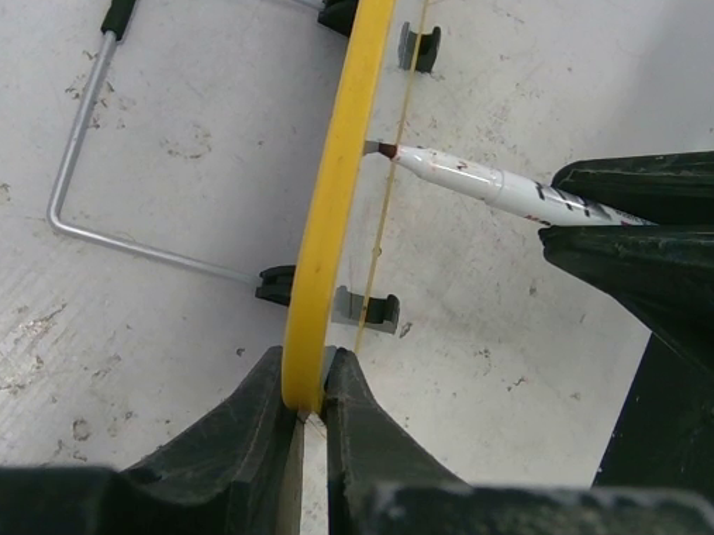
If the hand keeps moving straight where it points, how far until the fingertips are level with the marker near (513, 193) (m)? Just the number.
0.038
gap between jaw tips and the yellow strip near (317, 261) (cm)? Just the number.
6.7
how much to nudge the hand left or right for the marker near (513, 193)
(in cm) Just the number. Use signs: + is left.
-5.1
